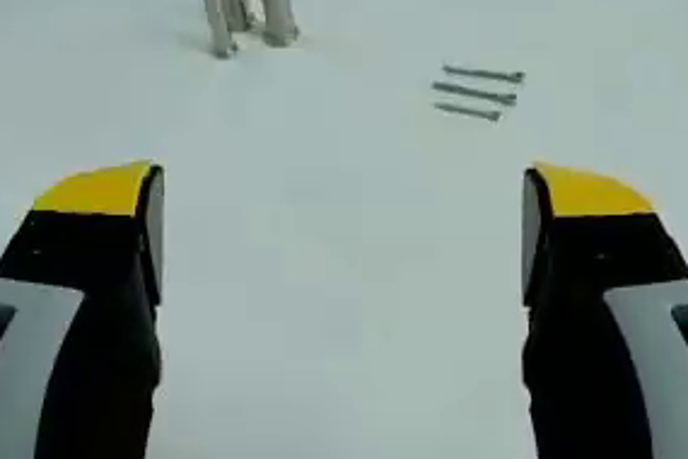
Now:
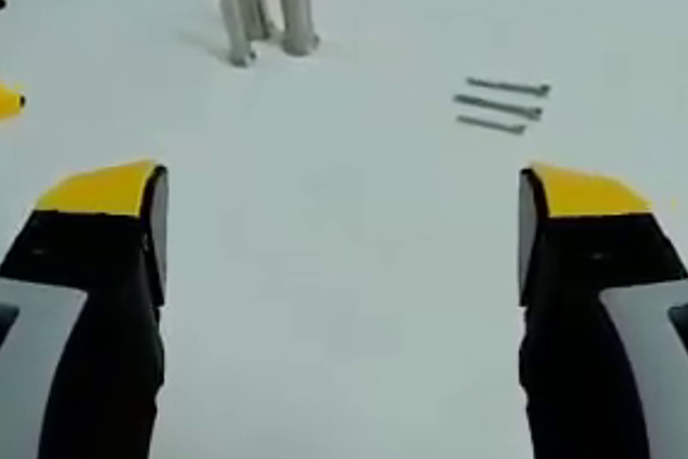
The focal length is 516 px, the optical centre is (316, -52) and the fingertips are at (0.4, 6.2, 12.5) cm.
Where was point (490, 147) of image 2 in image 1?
[469, 134]
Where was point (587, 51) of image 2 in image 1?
[562, 40]
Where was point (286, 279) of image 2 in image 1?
[276, 266]
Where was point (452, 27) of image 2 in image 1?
[428, 17]
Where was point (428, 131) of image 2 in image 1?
[409, 123]
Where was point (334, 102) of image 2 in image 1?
[316, 94]
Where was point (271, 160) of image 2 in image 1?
[257, 151]
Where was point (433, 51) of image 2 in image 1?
[409, 40]
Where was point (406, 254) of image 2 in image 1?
[392, 241]
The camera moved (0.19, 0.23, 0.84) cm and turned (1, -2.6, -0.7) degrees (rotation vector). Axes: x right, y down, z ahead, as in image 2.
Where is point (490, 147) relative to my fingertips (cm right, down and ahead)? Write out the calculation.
In image 1: (469, 134)
Lens distortion: too large to triangulate
Depth ~ 25.0 cm
Right of the camera ~ 9.3 cm
Down from the camera ~ 10.6 cm
Offset = (right, down, depth) - fingertips = (9.3, 10.6, 25.0) - (0.4, 6.2, 12.5) = (8.9, 4.4, 12.5) cm
Between the fingers? no
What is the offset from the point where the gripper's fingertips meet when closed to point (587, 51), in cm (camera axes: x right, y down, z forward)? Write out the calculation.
In image 1: (562, 40)
Lens distortion: too large to triangulate
Depth ~ 31.1 cm
Right of the camera ~ 18.4 cm
Down from the camera ~ 7.1 cm
Offset = (right, down, depth) - fingertips = (18.4, 7.1, 31.1) - (0.4, 6.2, 12.5) = (18.0, 0.9, 18.6) cm
Between the fingers? no
